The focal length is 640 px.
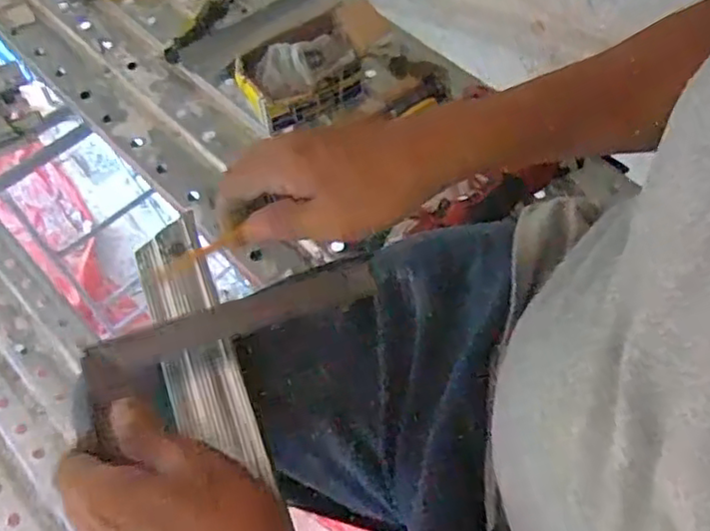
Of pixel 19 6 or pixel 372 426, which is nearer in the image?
pixel 372 426

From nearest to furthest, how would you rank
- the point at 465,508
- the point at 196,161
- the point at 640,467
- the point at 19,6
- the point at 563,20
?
the point at 640,467, the point at 465,508, the point at 196,161, the point at 19,6, the point at 563,20

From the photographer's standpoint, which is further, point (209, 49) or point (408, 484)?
point (209, 49)

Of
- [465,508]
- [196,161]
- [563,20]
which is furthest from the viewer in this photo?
[563,20]

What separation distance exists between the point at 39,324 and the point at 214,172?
525 mm

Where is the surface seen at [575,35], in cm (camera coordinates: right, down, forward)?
(32.9, -34.4, 92.6)

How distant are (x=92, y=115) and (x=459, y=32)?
70.9 cm

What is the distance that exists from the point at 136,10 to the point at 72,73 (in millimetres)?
122

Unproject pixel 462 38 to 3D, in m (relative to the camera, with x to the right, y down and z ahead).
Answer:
(0.203, -0.429, 1.173)

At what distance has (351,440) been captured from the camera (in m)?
0.451

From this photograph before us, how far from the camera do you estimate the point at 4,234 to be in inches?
45.35

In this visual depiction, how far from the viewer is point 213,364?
0.462 meters

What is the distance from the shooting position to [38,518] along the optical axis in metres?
0.929

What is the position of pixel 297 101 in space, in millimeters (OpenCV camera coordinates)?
(-64, -183, 698)

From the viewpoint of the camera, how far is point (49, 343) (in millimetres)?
1046

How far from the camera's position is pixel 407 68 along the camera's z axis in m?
0.761

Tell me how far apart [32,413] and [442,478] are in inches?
31.24

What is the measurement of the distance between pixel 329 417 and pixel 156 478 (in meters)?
0.131

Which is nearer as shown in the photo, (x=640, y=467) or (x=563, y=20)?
(x=640, y=467)

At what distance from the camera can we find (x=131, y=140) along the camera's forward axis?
0.717 meters

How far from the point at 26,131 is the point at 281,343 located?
3.167 ft

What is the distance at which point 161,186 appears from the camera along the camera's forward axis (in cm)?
69.9

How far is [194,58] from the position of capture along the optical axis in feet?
2.534
